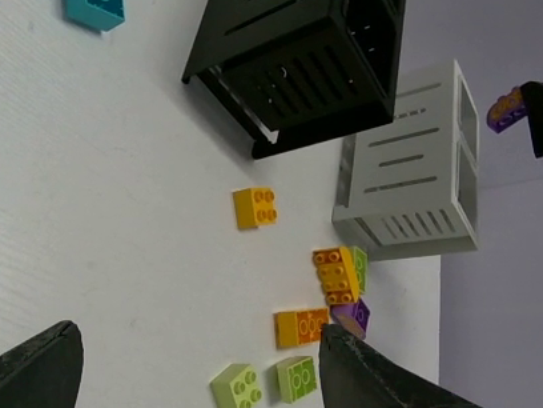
Q: If the gripper moved right, as seen from its wrist camera, would that carry it toward the purple lego @ <353, 316>?
A: Yes
Q: In the camera view, which side of the purple lego @ <353, 316>, right or left, faces away from the gripper?
A: Right
